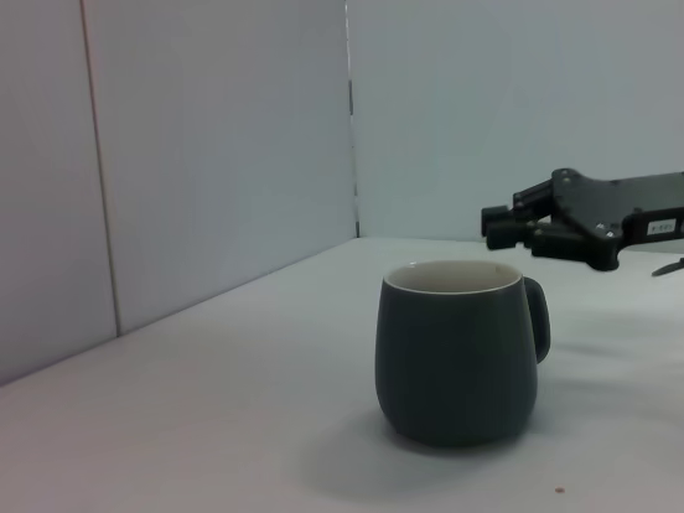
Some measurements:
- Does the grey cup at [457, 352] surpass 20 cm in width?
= no
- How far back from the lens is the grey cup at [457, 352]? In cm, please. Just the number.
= 39.8
